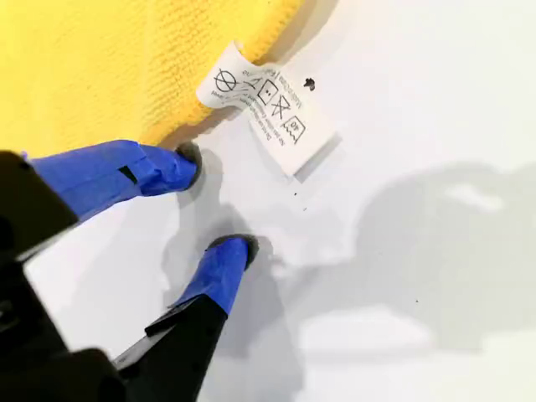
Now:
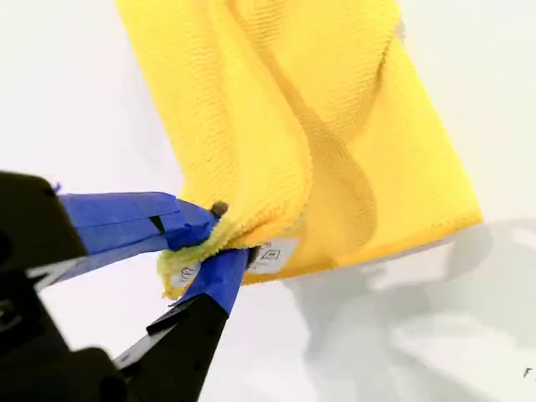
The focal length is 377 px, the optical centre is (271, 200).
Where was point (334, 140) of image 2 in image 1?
out of view
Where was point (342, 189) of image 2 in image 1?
out of view
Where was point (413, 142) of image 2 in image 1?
out of view
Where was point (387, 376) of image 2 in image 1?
out of view
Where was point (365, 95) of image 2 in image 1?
out of view
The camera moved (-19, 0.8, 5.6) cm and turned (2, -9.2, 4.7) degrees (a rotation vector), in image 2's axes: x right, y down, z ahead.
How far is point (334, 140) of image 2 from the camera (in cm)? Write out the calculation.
In image 1: out of view, so can't triangulate
Depth ~ 17.8 cm
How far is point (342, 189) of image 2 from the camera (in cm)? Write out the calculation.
In image 1: out of view, so can't triangulate
Depth ~ 18.1 cm
